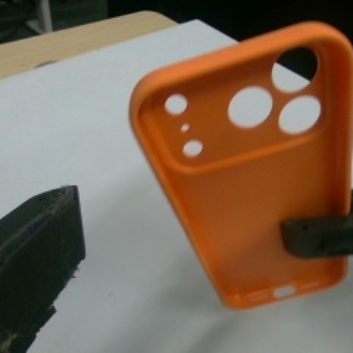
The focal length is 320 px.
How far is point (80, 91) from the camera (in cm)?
32.9
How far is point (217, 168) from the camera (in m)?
0.13
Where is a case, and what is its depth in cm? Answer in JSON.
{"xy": [252, 199], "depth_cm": 14.0}
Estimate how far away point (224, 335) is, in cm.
20.0
